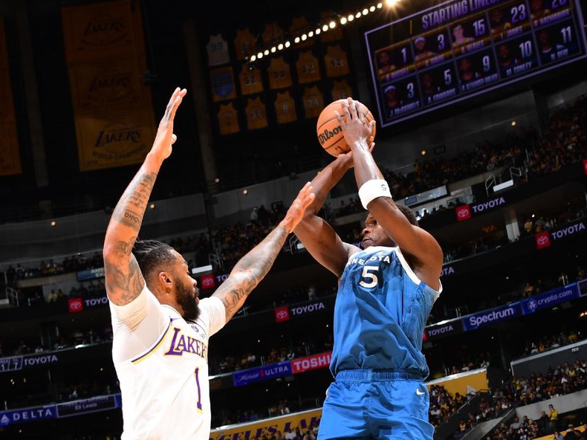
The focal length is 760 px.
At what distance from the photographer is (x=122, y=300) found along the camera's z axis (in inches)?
141

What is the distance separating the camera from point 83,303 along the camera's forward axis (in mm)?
33665

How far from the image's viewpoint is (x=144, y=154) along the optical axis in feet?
123

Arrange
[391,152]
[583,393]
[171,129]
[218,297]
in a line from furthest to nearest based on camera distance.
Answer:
[391,152] → [583,393] → [218,297] → [171,129]

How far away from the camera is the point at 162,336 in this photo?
3.76m

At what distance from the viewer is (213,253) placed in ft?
119

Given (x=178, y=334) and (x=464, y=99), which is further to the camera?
(x=464, y=99)

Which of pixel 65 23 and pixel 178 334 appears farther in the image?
pixel 65 23

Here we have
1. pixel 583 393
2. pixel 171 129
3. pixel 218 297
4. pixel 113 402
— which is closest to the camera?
pixel 171 129

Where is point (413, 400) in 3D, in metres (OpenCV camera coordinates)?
(0.67, 1.00, 4.23)

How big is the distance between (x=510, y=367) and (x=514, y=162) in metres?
8.75

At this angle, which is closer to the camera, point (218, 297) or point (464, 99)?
point (218, 297)

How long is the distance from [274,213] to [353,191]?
4.05 m

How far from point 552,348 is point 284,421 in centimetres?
1091

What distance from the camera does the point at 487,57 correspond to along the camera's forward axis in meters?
32.3

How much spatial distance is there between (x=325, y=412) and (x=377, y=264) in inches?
36.8

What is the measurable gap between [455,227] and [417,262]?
29874mm

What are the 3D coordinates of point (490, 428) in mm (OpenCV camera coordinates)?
(6463, 6854, 25119)

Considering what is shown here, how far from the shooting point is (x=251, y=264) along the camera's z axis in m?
5.02

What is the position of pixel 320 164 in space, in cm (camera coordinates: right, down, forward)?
(140, -285, 3931)

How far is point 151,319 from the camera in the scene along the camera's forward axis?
3716mm

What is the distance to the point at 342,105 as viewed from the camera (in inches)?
202

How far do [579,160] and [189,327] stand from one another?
27698mm
